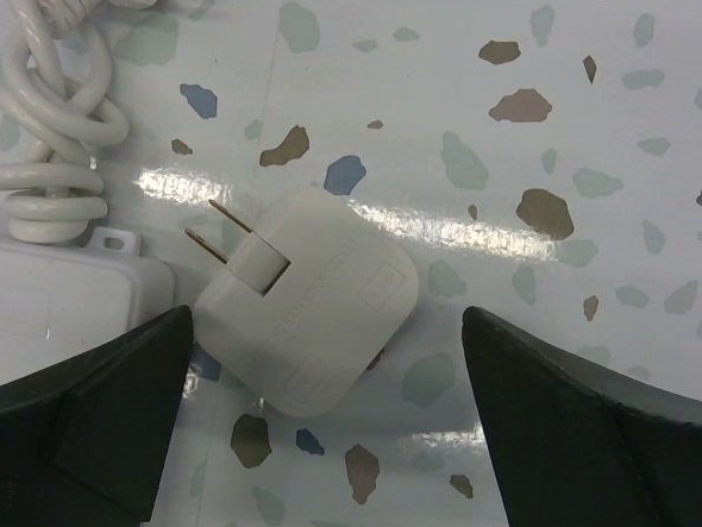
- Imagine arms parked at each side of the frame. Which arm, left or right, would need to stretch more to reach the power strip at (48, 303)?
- right
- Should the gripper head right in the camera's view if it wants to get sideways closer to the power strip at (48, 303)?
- no
